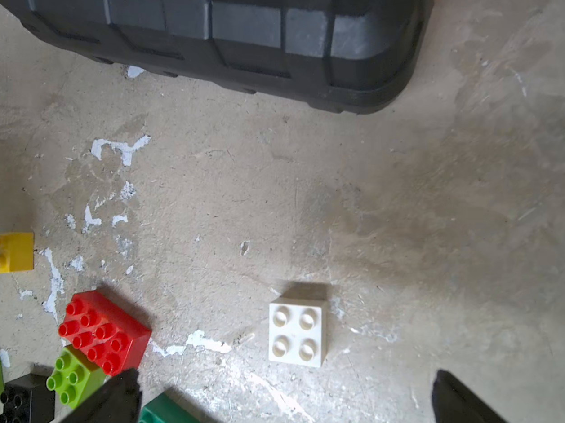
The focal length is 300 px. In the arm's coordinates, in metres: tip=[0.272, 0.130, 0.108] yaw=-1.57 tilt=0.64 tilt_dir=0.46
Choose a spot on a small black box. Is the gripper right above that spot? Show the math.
Small black box: pixel (28, 398)
Spot straight below the gripper: (328, 324)
Gap right in the picture ≈ -0.236 m
Gap up in the picture ≈ -0.069 m
Picture right, in the arm's axes = (cos(yaw), sin(yaw)) = (cos(-1.57), sin(-1.57)) = (0.001, -1.000)
Picture up, in the arm's axes = (-sin(yaw), cos(yaw)) = (1.000, 0.001)
Move = gap right * picture right + gap up * picture up = -0.236 * (0.001, -1.000) + (-0.069) * (1.000, 0.001) = (-0.069, 0.236) m
Target = tip + move = (0.272, 0.130) + (-0.069, 0.236) = (0.203, 0.366) m
Length of the move = sqrt((-0.069)^2 + 0.236^2) = 0.246 m
Lined up (within 0.02 m)? 0.246 >= 0.02, so no
